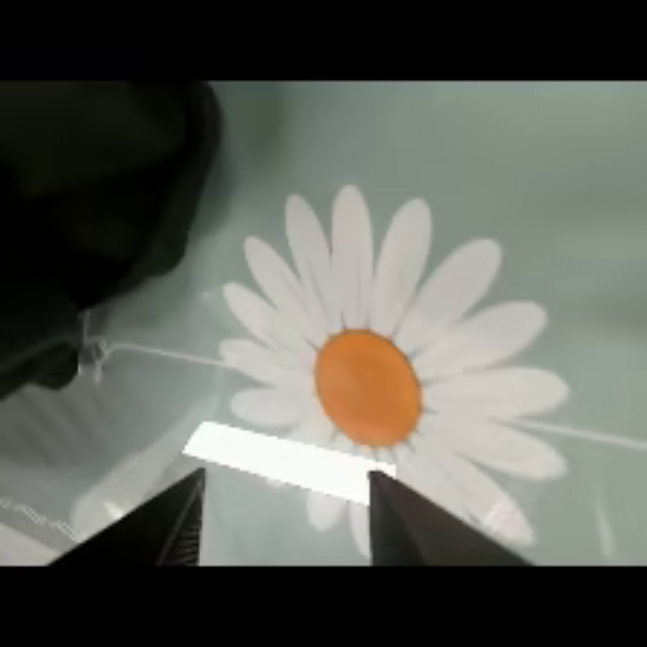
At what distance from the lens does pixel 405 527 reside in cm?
15.6

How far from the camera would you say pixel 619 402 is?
16.9 cm

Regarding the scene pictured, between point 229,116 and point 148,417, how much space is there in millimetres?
140

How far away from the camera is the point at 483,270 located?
0.179 metres

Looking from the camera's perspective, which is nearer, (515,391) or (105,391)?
(515,391)

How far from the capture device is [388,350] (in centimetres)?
20.6

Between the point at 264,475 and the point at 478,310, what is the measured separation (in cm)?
11.6

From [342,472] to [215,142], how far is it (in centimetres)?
12.1

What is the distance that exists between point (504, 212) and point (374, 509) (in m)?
0.087

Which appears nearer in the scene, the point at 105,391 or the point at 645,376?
the point at 645,376

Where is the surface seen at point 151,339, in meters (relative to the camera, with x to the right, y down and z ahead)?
(-0.054, -0.008, 0.277)

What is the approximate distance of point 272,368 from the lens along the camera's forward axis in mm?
239

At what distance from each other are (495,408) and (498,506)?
0.033 m

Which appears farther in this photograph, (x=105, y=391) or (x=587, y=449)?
(x=105, y=391)

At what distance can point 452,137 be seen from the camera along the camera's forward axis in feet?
0.565

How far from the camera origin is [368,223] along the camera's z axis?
0.195 meters

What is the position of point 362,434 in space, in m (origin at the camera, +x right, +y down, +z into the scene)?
(0.028, 0.025, 0.224)

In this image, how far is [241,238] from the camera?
227mm

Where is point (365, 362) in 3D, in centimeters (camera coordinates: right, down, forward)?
(2.7, 0.1, 21.2)

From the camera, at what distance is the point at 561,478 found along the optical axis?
18.5 cm
